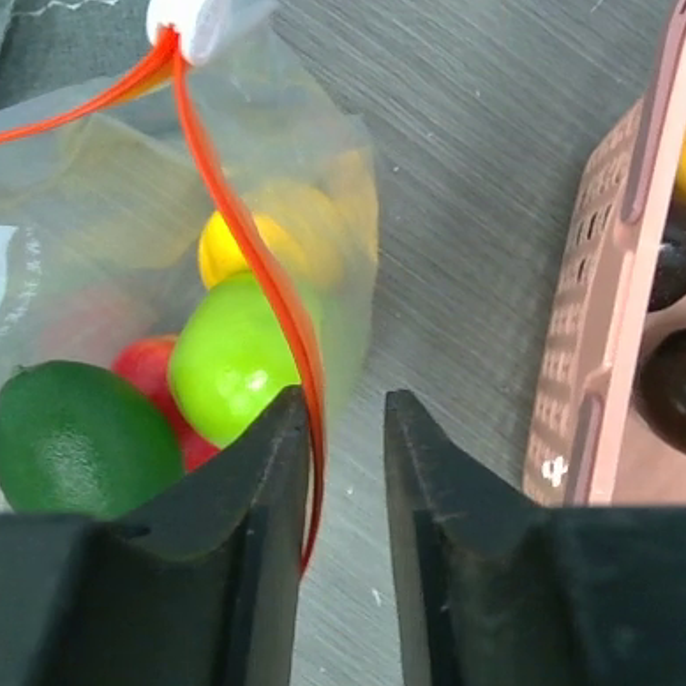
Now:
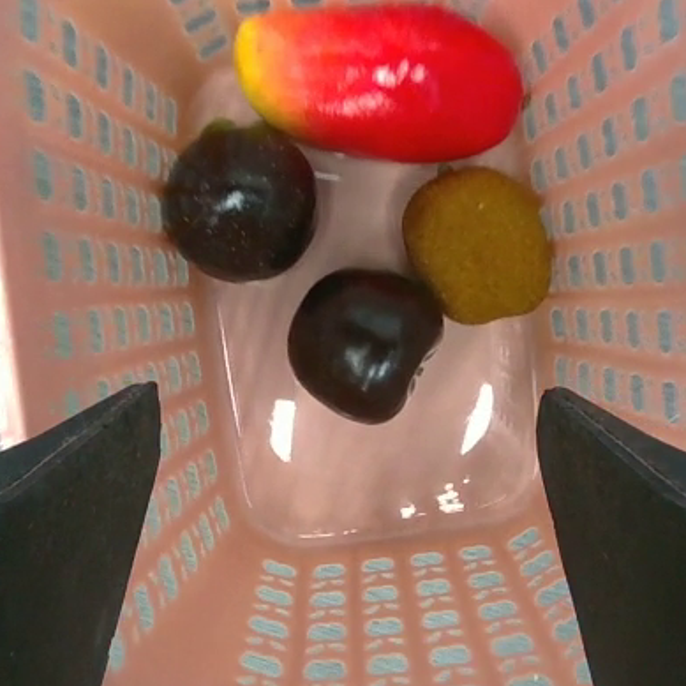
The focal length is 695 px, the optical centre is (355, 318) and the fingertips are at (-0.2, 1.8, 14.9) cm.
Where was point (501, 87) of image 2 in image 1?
out of view
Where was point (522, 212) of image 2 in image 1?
out of view
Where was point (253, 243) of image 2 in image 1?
[663, 283]
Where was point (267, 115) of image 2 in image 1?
out of view
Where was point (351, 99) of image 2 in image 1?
out of view
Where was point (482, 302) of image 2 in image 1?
out of view
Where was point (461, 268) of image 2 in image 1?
out of view
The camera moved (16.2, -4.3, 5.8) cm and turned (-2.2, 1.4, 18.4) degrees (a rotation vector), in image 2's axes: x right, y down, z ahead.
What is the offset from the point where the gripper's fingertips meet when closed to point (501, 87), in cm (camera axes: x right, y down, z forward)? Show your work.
In image 1: out of view, so can't triangulate
Depth by eye ~ 27.8 cm
Right of the camera = (x - centre x) * depth / focal length = (501 - 355) * 27.8 / 695 = 5.8 cm
Down from the camera = (y - centre y) * depth / focal length = (87 - 318) * 27.8 / 695 = -9.2 cm
From the fingertips = (right, down, depth) - fingertips = (5.8, -9.2, 27.8) - (-0.2, 1.8, 14.9) = (6.0, -11.0, 12.9) cm
Is that point where the fingertips would close? no
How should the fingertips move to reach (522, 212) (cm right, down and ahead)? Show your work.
In image 1: out of view, so can't triangulate
Depth by eye ~ 28.6 cm
Right of the camera = (x - centre x) * depth / focal length = (522 - 355) * 28.6 / 695 = 6.9 cm
Down from the camera = (y - centre y) * depth / focal length = (212 - 318) * 28.6 / 695 = -4.4 cm
From the fingertips = (right, down, depth) - fingertips = (6.9, -4.4, 28.6) - (-0.2, 1.8, 14.9) = (7.1, -6.2, 13.7) cm
Is that point where the fingertips would close? no
